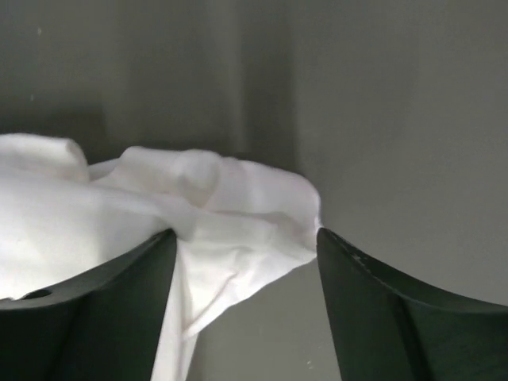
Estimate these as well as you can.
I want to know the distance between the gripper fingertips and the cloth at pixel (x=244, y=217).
Straight-line range from the fingertips to the cloth at pixel (x=244, y=217): 1.5 centimetres.
